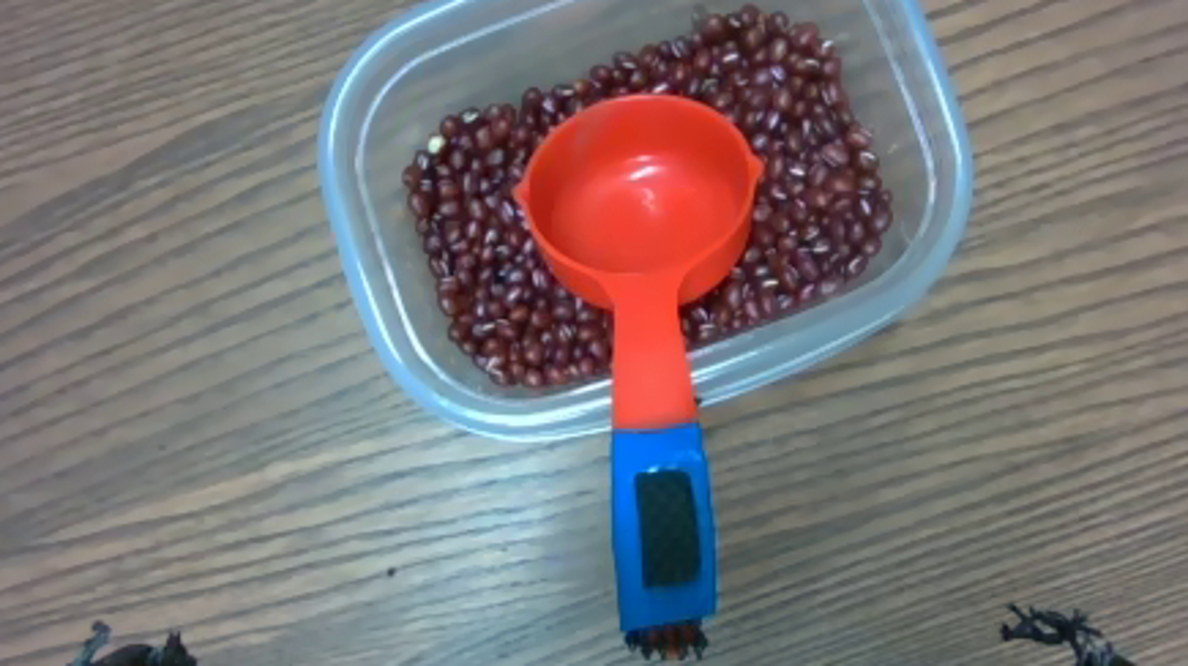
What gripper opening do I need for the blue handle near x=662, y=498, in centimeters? 2.3 cm
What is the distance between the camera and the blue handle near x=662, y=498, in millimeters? 201 mm
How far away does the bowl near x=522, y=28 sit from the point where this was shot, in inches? 9.4 in
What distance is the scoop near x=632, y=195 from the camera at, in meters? 0.266 m
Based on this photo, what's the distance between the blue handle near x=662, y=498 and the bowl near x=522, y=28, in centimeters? 13.2 cm
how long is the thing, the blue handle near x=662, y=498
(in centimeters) 4.2 cm
